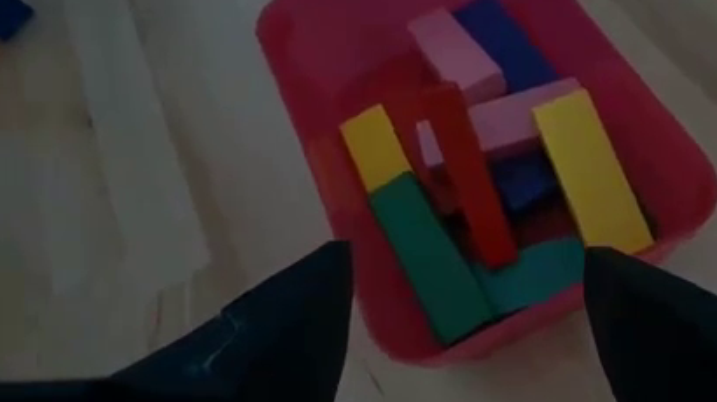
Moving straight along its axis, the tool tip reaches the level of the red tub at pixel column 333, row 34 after 20.1 centimeters.
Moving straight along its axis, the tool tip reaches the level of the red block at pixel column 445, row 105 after 12.2 centimeters.
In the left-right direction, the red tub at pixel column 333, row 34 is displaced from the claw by 5.6 centimeters to the left.
